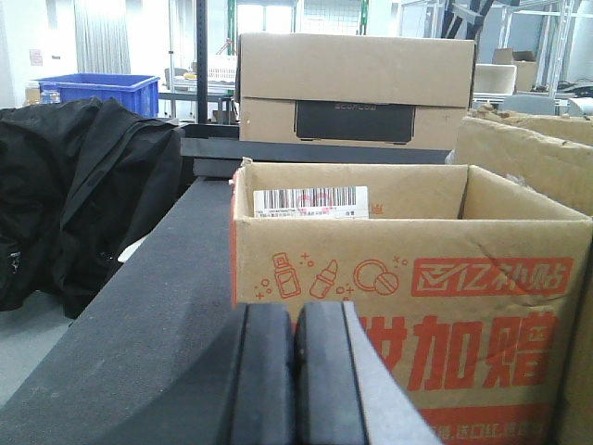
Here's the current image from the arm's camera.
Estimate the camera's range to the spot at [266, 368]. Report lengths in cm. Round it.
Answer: 8 cm.
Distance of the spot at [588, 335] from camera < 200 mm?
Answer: No.
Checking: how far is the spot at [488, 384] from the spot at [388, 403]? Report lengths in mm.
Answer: 229 mm.
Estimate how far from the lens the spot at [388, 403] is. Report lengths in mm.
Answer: 69 mm.
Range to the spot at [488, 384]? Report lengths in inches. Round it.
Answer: 10 in.
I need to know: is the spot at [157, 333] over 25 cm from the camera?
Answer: Yes.
